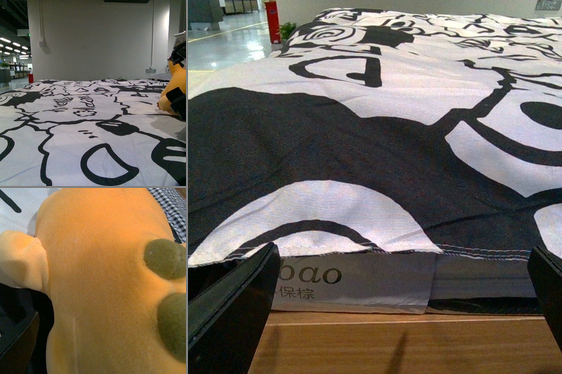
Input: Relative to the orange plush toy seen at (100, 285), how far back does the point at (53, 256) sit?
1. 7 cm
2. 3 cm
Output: 2
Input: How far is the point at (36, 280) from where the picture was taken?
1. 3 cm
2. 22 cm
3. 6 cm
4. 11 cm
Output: 4
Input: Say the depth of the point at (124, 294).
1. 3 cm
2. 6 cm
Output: 2
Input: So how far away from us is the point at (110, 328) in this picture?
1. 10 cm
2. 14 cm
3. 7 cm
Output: 3
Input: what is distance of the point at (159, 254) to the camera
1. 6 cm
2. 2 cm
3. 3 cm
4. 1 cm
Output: 1
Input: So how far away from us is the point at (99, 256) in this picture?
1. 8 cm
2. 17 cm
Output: 1
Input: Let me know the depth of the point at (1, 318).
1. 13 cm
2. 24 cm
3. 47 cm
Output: 1
